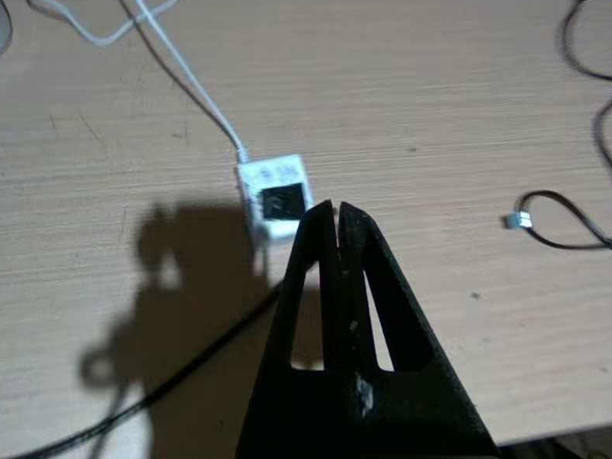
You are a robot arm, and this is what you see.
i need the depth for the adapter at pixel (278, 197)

317 millimeters

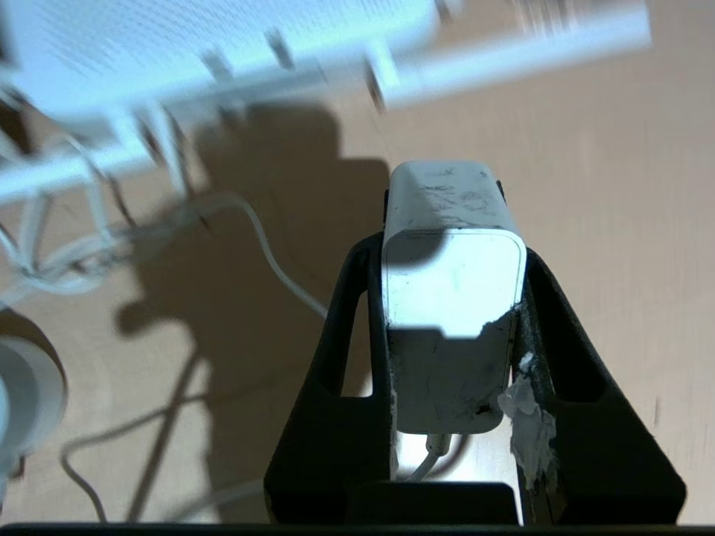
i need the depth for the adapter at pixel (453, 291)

103 millimeters

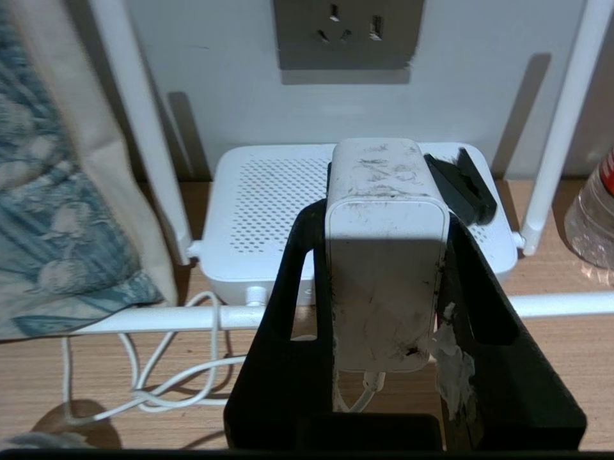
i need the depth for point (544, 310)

267 millimeters

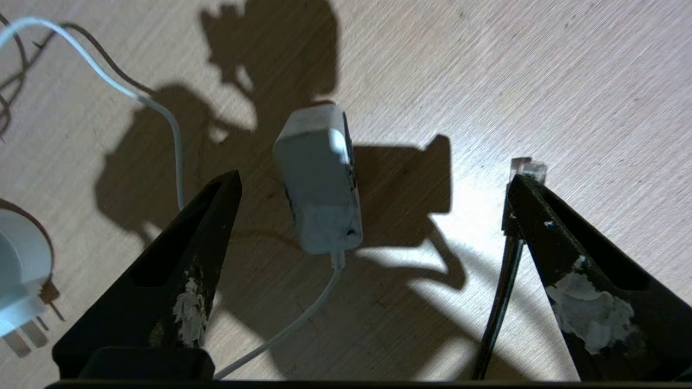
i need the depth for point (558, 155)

195 millimeters

